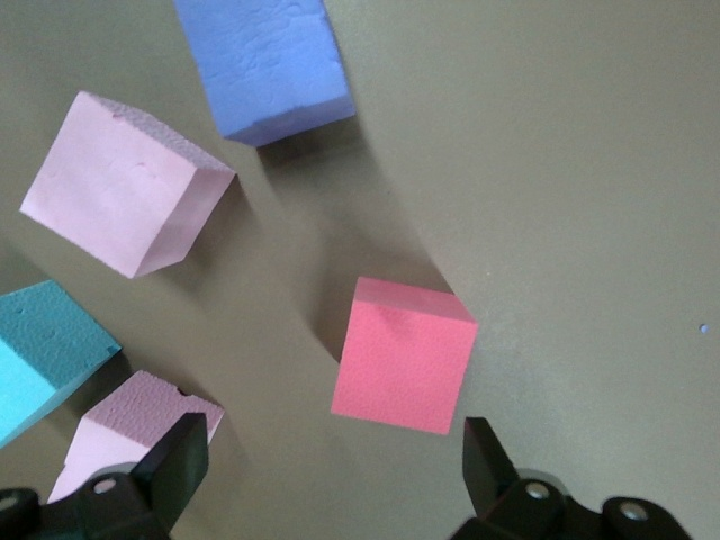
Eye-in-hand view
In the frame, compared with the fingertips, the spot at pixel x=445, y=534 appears lower.
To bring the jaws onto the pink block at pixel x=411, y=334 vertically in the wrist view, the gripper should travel 3.0 cm up.
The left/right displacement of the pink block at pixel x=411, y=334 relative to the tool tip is 3.3 cm to the right.
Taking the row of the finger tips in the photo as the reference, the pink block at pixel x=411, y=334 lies above it.
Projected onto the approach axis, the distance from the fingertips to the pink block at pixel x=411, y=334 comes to 4.6 cm.
